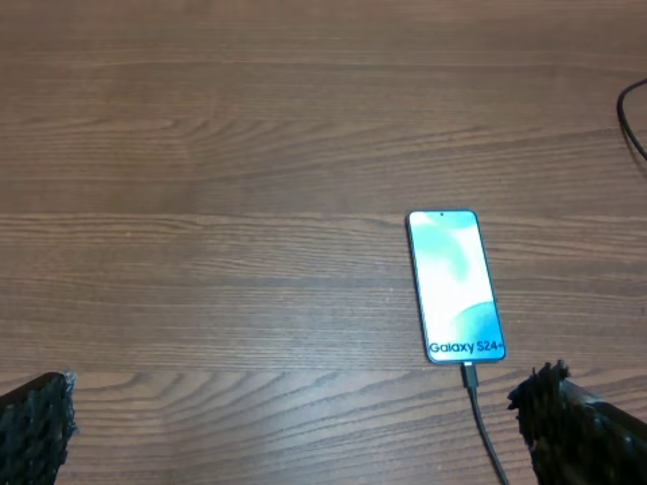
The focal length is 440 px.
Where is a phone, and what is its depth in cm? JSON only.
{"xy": [464, 338], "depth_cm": 41.9}
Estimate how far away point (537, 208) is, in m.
0.49
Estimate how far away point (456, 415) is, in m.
0.40
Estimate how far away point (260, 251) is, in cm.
45.4
